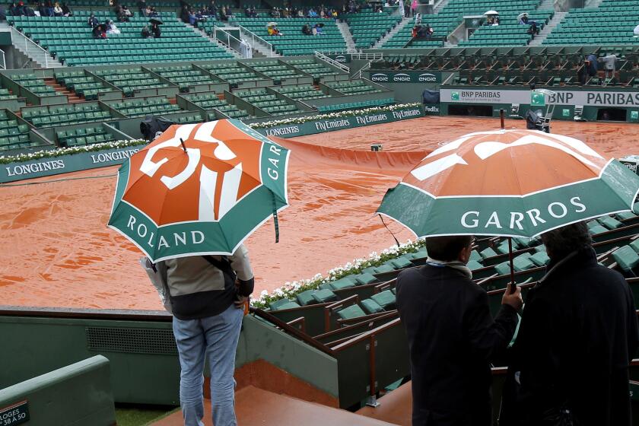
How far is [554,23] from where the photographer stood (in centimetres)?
3744

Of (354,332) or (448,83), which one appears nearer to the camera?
(354,332)

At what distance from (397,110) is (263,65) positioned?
7089mm

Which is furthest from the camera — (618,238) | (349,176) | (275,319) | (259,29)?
(259,29)

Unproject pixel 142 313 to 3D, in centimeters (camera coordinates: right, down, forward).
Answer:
(-134, 76, 545)

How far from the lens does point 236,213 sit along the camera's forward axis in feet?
13.6

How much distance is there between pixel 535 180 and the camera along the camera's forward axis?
11.0 feet

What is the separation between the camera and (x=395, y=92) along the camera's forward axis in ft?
116

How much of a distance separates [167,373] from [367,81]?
31.3 m

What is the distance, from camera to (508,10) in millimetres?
40031

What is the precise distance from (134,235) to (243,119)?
22953 millimetres

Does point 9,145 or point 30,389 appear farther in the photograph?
point 9,145

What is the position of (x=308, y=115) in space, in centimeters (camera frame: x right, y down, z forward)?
(-45, -402, 2944)

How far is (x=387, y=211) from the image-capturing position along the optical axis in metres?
3.63

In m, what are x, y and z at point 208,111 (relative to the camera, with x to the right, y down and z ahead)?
(-4.20, -3.86, 27.22)

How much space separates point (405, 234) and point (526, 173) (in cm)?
926

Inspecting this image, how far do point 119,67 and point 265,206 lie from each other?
88.0 feet

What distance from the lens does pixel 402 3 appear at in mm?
46281

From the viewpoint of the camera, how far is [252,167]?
4.32 meters

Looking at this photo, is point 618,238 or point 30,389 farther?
point 618,238

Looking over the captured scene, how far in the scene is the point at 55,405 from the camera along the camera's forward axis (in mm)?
4188

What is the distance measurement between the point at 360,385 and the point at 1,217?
11804mm

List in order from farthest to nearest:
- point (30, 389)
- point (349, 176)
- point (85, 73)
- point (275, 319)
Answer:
point (85, 73) → point (349, 176) → point (275, 319) → point (30, 389)
